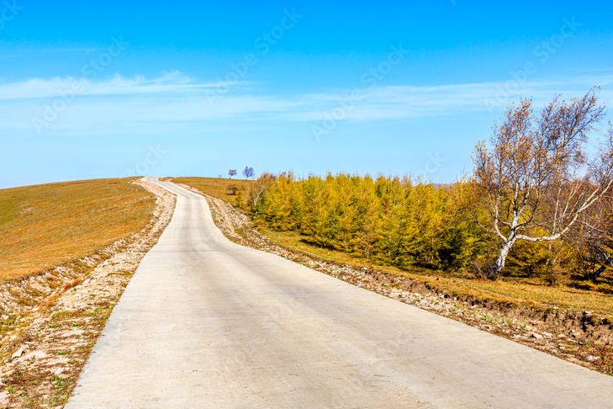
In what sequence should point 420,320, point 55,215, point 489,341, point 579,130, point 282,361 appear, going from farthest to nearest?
point 55,215, point 579,130, point 420,320, point 489,341, point 282,361

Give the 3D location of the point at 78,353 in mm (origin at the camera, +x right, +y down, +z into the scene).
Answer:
(-4036, 2635, 7362)

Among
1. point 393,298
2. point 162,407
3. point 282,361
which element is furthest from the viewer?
point 393,298

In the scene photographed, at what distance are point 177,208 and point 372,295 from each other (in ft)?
151

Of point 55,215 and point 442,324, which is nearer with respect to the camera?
point 442,324

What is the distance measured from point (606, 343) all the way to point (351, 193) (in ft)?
102

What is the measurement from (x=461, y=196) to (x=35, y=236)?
3760 cm

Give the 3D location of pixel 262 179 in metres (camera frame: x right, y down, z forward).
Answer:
(-5.80, -3.17, 56.37)

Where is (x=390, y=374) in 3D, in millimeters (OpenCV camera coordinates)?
(1302, 2637, 6492)

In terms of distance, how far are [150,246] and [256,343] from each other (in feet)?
62.4

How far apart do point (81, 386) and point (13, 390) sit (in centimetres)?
92

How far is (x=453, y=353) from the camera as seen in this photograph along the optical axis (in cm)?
750

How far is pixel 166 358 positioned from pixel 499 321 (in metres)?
7.42

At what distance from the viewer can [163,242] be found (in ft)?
88.2

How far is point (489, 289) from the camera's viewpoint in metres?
15.3

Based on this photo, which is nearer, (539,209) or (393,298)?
(393,298)

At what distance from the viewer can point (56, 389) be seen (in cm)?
585

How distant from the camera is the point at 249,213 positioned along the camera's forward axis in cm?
5674

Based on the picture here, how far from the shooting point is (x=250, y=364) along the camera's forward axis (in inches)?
268

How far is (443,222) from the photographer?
957 inches

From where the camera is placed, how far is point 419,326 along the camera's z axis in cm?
926

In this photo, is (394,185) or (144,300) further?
(394,185)

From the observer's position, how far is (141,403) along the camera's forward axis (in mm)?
5372
